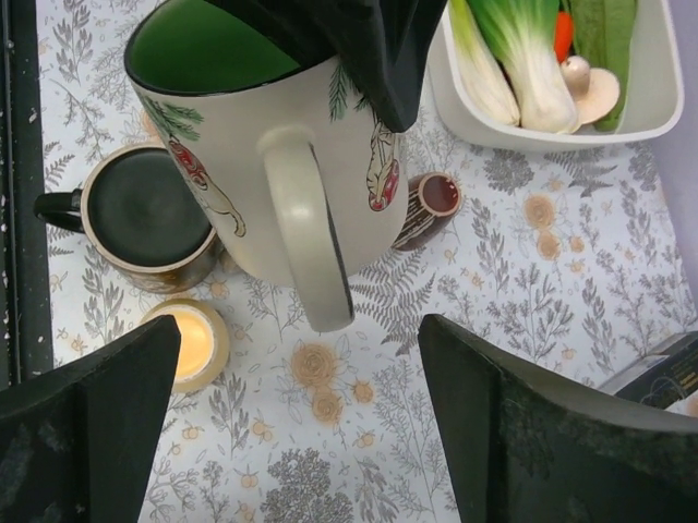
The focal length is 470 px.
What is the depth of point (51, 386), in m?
0.089
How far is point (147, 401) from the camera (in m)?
0.120
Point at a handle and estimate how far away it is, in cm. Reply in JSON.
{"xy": [291, 168], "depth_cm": 13.8}
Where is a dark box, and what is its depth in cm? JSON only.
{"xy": [689, 359], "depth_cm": 48.4}
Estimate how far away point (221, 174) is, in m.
0.173
